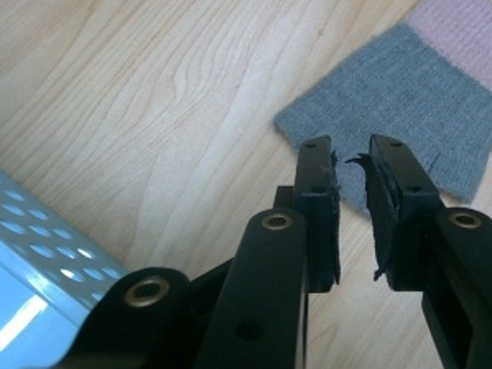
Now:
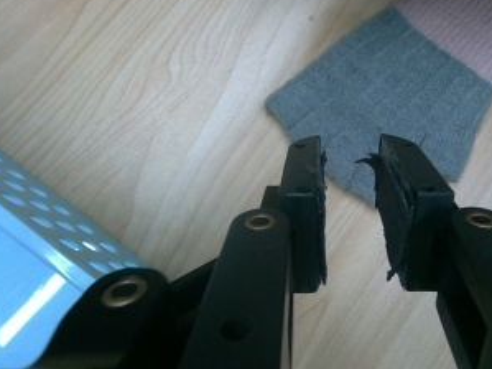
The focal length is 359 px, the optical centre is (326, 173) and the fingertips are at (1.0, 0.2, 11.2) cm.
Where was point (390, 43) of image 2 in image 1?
[402, 59]
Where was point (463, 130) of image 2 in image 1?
[476, 150]
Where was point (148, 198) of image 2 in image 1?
[153, 219]
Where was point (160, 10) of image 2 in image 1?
[165, 23]
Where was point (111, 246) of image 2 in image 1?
[112, 270]
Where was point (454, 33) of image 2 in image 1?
[467, 50]
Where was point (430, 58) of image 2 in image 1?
[442, 75]
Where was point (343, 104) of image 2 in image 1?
[353, 122]
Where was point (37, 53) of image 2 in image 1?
[38, 67]
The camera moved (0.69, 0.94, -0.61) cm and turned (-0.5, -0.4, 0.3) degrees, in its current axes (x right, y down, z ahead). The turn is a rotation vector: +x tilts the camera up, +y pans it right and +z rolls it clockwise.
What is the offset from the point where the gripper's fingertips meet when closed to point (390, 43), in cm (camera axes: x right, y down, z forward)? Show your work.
In image 1: (402, 59)
Lens distortion: small
Without the rotation = (402, 59) rotated by (0.5, 0.4, -0.3) degrees = (404, 55)
Parallax in x = 404 - 390 = 14 px
Pixels from centre = 404 - 326 = 78 px
Depth = (focal length · move right - pixels from centre · move ahead) / parallax = (359 · 0.69 - 78 · (-0.61)) / 14 = (247.71 - (-47.58)) / 14 = 295.29 / 14 = 21.1 cm
Right of the camera = (x - centre x) · depth / focal length = (390 - 326) · 21.1 / 359 = 3.8 cm
Down from the camera = (y - centre y) · depth / focal length = (43 - 173) · 21.1 / 359 = -7.6 cm
Offset = (right, down, depth) - fingertips = (3.8, -7.6, 21.1) - (1.0, 0.2, 11.2) = (2.8, -7.8, 9.9) cm
Would the fingertips close on that exact spot? no
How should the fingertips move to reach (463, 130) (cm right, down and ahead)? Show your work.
In image 1: (476, 150)
Lens distortion: small
Without the rotation = (476, 150) rotated by (0.5, 0.4, -0.3) degrees = (479, 146)
Parallax in x = 479 - 463 = 16 px
Pixels from centre = 479 - 326 = 153 px
Depth = (focal length · move right - pixels from centre · move ahead) / parallax = (359 · 0.69 - 153 · (-0.61)) / 16 = (247.71 - (-93.33)) / 16 = 341.04 / 16 = 21.3 cm
Right of the camera = (x - centre x) · depth / focal length = (463 - 326) · 21.3 / 359 = 8.1 cm
Down from the camera = (y - centre y) · depth / focal length = (130 - 173) · 21.3 / 359 = -2.6 cm
Offset = (right, down, depth) - fingertips = (8.1, -2.6, 21.3) - (1.0, 0.2, 11.2) = (7.1, -2.8, 10.1) cm
Would the fingertips close on that exact spot? no
